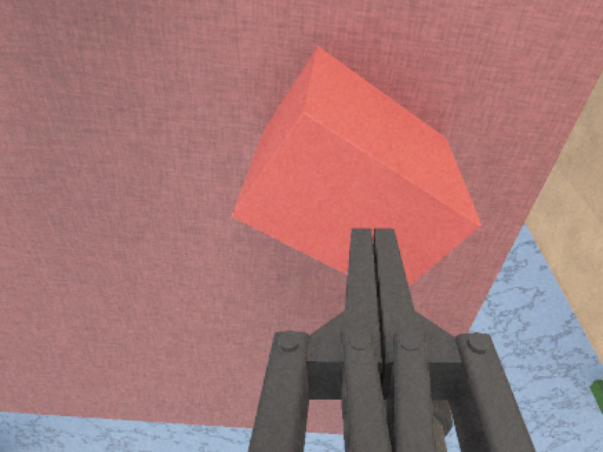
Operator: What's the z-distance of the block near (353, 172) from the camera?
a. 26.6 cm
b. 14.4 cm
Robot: b. 14.4 cm
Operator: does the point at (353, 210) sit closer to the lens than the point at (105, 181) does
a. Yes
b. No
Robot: a. Yes
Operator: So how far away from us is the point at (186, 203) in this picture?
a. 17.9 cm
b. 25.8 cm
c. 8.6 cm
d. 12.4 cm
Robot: b. 25.8 cm
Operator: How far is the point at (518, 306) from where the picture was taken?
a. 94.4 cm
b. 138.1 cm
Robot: b. 138.1 cm
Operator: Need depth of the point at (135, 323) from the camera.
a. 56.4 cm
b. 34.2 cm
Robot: b. 34.2 cm
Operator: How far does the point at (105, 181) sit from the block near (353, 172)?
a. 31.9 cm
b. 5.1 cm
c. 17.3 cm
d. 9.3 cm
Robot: c. 17.3 cm
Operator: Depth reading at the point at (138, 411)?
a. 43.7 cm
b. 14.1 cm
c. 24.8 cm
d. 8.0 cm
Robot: a. 43.7 cm
